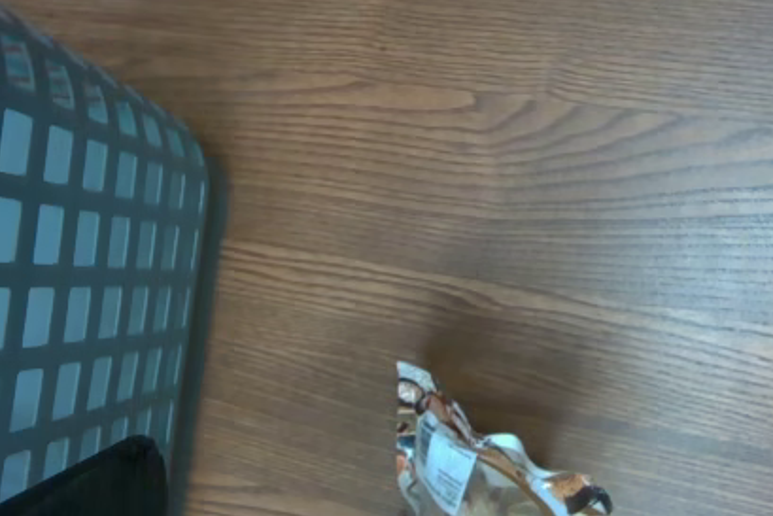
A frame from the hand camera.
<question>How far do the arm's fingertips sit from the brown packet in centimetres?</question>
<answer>23</answer>
